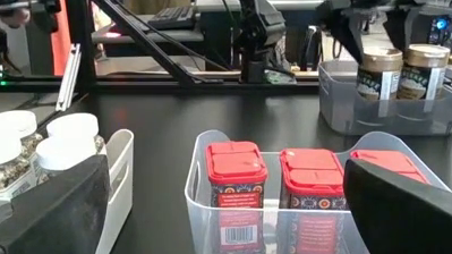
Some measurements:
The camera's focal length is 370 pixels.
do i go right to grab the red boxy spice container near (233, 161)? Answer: yep
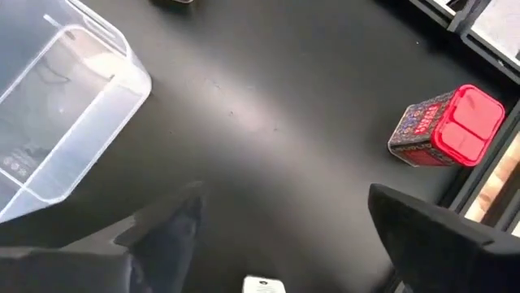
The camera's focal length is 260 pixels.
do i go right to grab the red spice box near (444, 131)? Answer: yep
